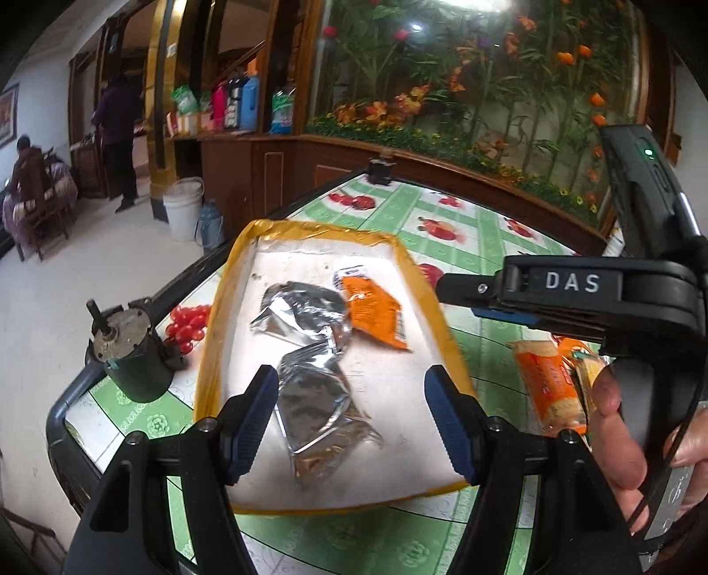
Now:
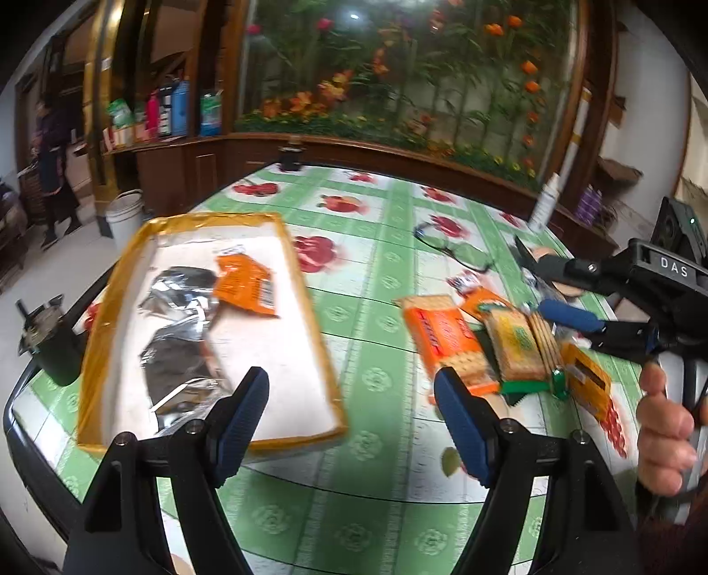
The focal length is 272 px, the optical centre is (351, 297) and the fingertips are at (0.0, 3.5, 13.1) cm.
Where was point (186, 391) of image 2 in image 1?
[336, 434]
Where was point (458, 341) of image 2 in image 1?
[562, 387]
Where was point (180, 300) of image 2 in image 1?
[307, 323]
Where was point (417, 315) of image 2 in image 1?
[531, 360]
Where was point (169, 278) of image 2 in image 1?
[290, 296]
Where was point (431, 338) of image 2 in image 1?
[543, 383]
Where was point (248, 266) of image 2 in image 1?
[378, 293]
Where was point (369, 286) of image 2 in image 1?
[484, 325]
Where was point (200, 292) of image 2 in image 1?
[330, 316]
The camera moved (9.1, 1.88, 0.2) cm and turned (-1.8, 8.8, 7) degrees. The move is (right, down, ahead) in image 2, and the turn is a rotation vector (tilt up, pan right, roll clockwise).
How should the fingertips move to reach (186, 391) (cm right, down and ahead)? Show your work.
Match in image 1: (336, 434)
Lens distortion: too large to triangulate
Depth ~ 15.5 cm
Right of the camera ~ -11.4 cm
Down from the camera ~ 6.5 cm
From the fingertips = (right, down, depth) - fingertips = (-11.4, 6.5, 15.5) - (0.0, 3.5, 13.1) = (-11.4, 3.0, 2.4) cm
Between the fingers? no
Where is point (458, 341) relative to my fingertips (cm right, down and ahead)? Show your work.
Match in image 1: (562, 387)
Lens distortion: too large to triangulate
Depth ~ 23.5 cm
Right of the camera ~ 9.8 cm
Down from the camera ~ 4.0 cm
From the fingertips = (right, down, depth) - fingertips = (9.8, 4.0, 23.5) - (0.0, 3.5, 13.1) = (9.8, 0.5, 10.4) cm
Between the fingers? no
